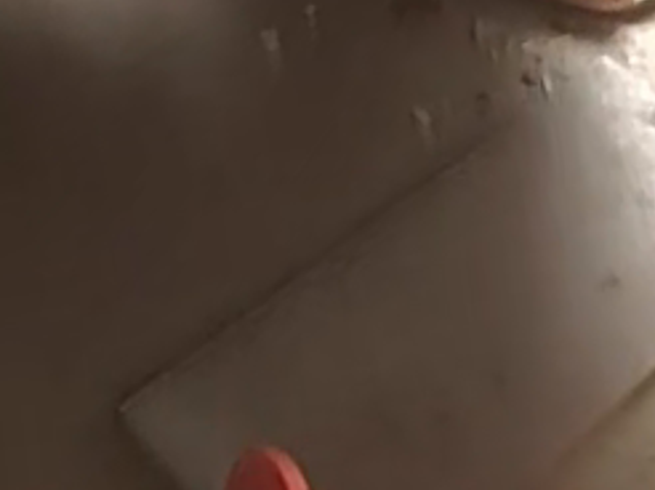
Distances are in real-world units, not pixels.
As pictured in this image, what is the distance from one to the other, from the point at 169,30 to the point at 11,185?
9.1 cm

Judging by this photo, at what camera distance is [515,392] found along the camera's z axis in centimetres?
48.7

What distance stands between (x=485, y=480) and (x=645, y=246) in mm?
106

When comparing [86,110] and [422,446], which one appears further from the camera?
[86,110]

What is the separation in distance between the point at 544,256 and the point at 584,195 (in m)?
0.029

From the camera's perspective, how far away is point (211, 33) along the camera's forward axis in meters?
0.563

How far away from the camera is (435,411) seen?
0.479 metres

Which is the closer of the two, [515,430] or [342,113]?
[515,430]

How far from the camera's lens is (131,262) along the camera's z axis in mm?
497

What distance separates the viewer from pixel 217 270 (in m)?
0.498

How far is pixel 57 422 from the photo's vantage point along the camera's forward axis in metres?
0.463

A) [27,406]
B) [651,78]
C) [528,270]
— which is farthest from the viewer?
[651,78]

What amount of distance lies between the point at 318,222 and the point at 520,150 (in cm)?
7.9

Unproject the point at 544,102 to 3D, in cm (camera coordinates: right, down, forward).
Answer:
(7.7, -5.1, 55.7)

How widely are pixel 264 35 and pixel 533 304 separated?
0.466 feet

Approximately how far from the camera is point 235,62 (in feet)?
1.823

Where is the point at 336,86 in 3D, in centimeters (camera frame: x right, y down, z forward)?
(0.3, -5.7, 55.7)

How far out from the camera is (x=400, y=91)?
55.5 centimetres

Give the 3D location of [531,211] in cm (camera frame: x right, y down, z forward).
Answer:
(6.9, -1.1, 53.0)

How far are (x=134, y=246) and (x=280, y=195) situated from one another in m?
0.055

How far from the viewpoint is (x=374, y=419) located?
47.2 cm

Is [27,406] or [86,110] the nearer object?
[27,406]

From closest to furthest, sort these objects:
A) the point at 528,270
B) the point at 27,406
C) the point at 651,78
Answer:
the point at 27,406
the point at 528,270
the point at 651,78
